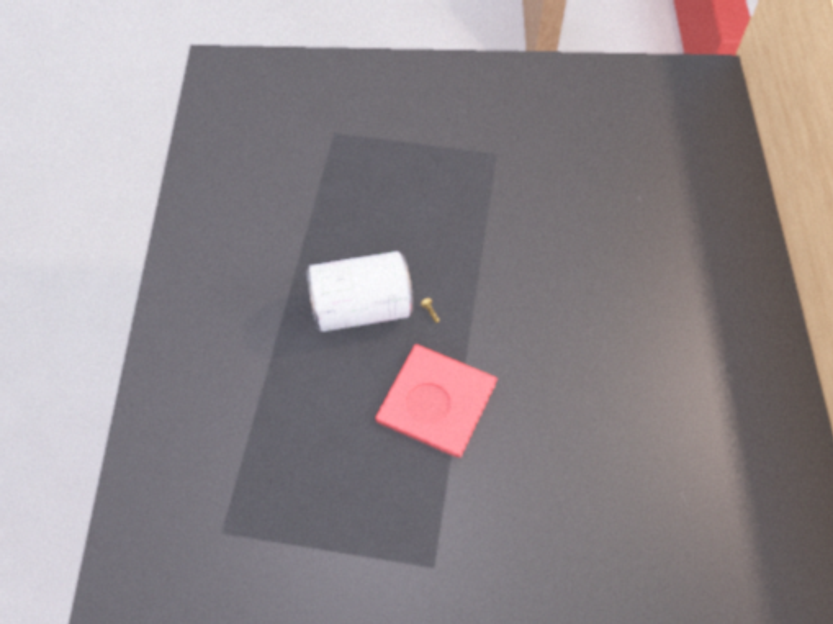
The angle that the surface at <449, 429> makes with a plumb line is 89°.
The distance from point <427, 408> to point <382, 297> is 132 millimetres.
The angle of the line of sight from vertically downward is 32°.
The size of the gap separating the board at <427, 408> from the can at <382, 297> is 34 millimetres.
